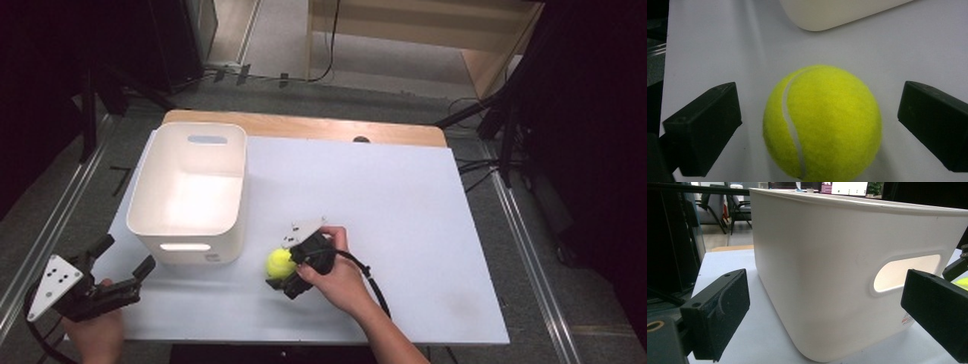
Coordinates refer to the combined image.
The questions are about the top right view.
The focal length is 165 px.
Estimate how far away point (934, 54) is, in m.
0.152
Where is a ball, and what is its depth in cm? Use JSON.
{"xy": [821, 121], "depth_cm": 7.0}
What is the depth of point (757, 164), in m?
0.123
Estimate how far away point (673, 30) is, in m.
0.193
